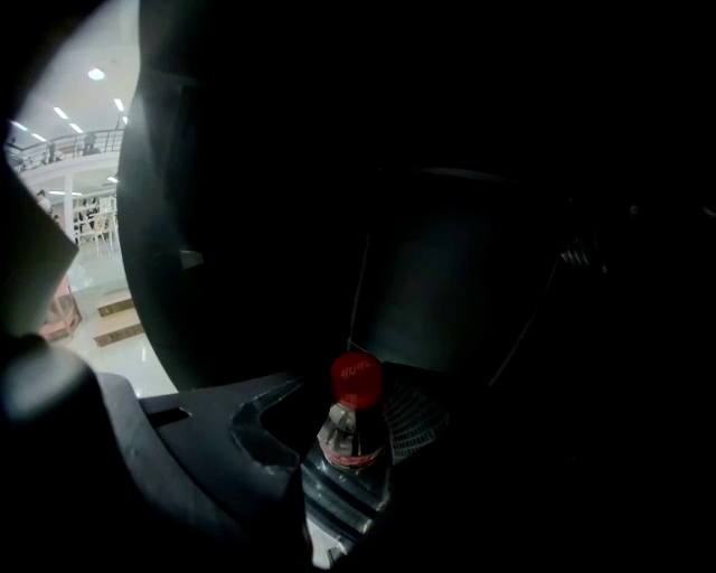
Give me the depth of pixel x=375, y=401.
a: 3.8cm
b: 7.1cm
b: 7.1cm
